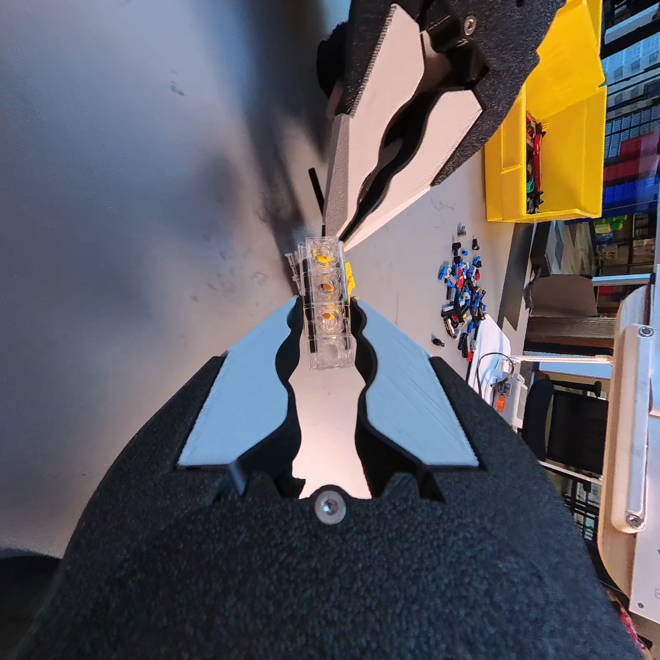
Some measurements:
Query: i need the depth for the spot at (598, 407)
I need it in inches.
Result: Approximately 68.2 in
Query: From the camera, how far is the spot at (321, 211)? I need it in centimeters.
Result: Approximately 19.5 cm
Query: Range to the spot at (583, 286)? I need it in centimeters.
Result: Approximately 186.3 cm
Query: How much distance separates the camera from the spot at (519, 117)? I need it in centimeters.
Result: Approximately 34.0 cm
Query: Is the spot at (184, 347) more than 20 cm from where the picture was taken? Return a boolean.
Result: False
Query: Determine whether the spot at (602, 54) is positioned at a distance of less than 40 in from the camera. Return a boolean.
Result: False
